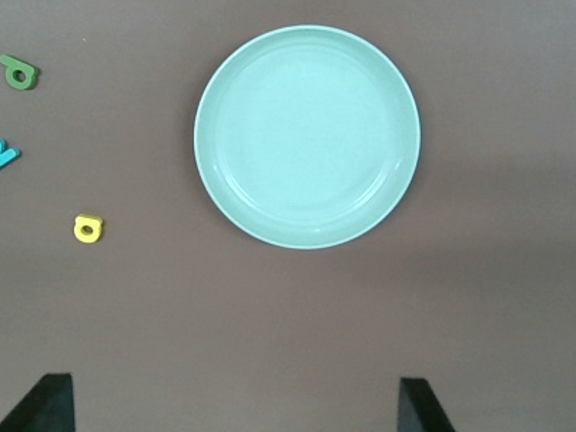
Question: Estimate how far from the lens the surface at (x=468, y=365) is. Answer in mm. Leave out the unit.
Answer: 578

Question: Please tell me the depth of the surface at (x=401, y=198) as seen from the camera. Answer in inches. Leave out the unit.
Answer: 20

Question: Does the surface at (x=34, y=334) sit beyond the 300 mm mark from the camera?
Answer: yes

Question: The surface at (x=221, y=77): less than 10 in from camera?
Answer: no

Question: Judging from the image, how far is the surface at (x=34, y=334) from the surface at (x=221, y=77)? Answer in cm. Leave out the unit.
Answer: 33

